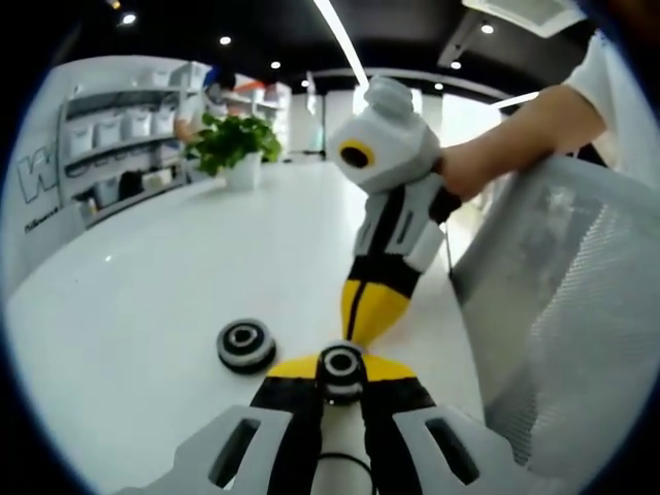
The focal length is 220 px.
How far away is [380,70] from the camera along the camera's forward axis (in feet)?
10.94

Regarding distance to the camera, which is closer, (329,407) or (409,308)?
(329,407)

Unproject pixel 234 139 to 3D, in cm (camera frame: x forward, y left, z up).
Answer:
(59.6, 33.4, 37.3)

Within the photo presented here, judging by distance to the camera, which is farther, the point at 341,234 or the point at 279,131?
the point at 279,131

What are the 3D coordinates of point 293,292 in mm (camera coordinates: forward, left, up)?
(212, 42, -39)

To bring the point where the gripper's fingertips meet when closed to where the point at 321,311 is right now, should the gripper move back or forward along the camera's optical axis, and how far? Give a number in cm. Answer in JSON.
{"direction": "forward", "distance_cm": 7.2}

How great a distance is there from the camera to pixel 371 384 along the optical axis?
0.08 metres

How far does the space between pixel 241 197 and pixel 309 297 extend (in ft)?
1.69

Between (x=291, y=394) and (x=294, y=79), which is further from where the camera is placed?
(x=294, y=79)

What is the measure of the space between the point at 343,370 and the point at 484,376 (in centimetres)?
11.7

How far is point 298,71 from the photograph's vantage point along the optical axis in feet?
11.55

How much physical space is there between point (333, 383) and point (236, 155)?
0.73m

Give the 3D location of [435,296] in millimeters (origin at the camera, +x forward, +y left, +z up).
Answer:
(204, -101, -44)

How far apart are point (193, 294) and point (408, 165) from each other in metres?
0.24

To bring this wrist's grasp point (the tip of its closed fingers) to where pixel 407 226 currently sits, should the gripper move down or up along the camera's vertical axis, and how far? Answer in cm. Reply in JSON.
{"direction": "up", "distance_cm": 7.6}

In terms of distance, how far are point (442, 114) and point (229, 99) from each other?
14.651 ft

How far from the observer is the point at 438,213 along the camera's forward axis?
0.439 ft

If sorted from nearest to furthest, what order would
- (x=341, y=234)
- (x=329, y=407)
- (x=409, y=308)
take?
(x=329, y=407) → (x=409, y=308) → (x=341, y=234)

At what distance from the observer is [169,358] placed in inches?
4.81

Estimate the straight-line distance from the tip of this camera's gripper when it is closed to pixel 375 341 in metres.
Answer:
0.05

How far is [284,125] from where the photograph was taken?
4.12m

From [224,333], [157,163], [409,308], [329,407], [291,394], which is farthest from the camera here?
[157,163]

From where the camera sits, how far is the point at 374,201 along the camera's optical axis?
0.623ft

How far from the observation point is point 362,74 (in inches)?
131.75

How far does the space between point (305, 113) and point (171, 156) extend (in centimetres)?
346.0

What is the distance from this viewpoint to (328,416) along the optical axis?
10.3 cm

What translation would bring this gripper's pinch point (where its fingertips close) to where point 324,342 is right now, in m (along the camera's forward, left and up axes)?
(0.041, 0.013, -0.009)
